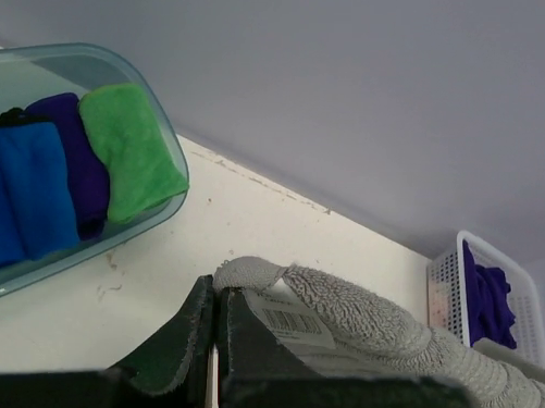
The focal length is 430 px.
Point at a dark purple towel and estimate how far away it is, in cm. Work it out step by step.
Pixel: (88, 176)
Endpoints: (49, 97), (103, 226)
Size in the image = √((103 − 49)² + (226 − 97)²) = 140 px
Real size ≈ 16.3 cm
Depth = focal length × real size ÷ size in the image = 430 × 16.3 ÷ 140 = 50.1 cm
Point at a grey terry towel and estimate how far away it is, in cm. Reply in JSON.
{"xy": [363, 316], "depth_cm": 14.9}
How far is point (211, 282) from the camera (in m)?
0.134
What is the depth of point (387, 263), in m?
0.836
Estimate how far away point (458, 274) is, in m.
0.785
